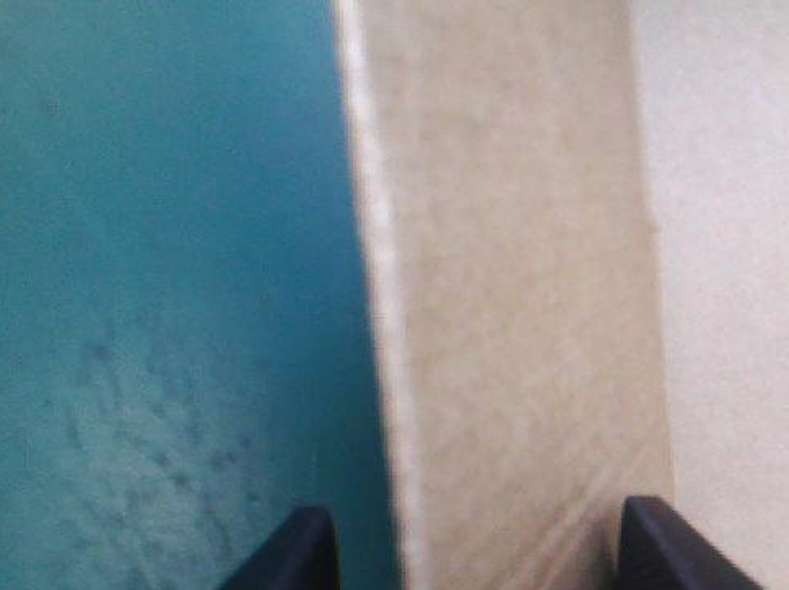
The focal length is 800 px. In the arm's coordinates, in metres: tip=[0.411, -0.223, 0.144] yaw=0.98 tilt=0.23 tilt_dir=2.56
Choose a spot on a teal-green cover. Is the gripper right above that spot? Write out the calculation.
Teal-green cover: at (168, 374)
Where the gripper would land: (477, 452)
Offset right in the image ≈ -0.070 m
Offset up in the image ≈ 0.019 m
Image right, in the arm's axes = (cos(yaw), sin(yaw)) = (cos(0.98), sin(0.98)) = (0.557, 0.830)
Image up, in the arm's axes = (-sin(yaw), cos(yaw)) = (-0.830, 0.557)
Move = offset right × image right + offset up × image up = -0.070 × (0.557, 0.830) + 0.019 × (-0.830, 0.557) = (-0.055, -0.048) m
Goal = tip + move = (0.411, -0.223) + (-0.055, -0.048) = (0.356, -0.271) m
Distance to move = √((-0.055)² + (-0.048)²) = 0.073 m
Lined up (within 0.02 m)? 0.073 ≥ 0.02, so no
